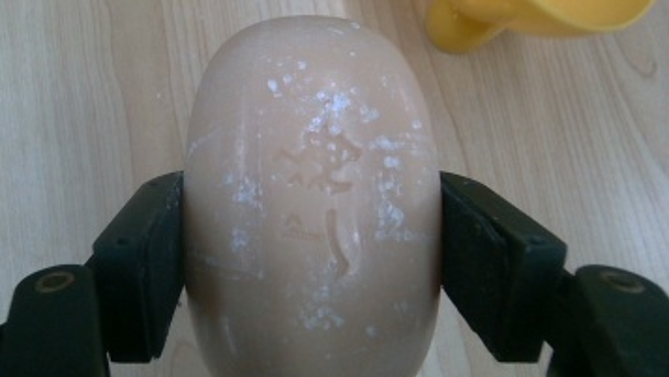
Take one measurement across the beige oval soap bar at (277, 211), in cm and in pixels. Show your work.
Physical size ≈ 5.3 cm
Edge pixels: (184, 211), (439, 211)
Size in the image = 439 - 184 = 255 px
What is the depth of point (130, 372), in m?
0.15
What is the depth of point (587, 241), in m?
0.17
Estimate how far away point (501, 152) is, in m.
0.18
